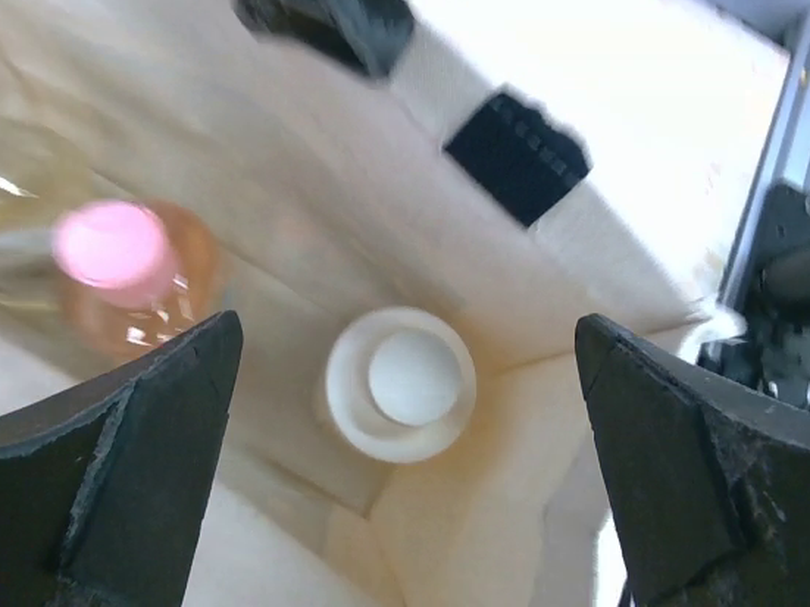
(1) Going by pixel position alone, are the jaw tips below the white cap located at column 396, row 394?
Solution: No.
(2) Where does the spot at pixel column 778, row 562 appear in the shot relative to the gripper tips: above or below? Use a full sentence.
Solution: In the shot, the spot at pixel column 778, row 562 is below the gripper tips.
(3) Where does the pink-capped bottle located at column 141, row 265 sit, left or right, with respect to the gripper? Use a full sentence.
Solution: Relative to the end effector, the pink-capped bottle located at column 141, row 265 falls on the left.
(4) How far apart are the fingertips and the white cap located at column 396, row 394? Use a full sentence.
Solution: The white cap located at column 396, row 394 is located 93mm from the end effector's fingertips.
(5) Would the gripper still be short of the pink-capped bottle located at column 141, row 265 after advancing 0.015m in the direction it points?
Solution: yes
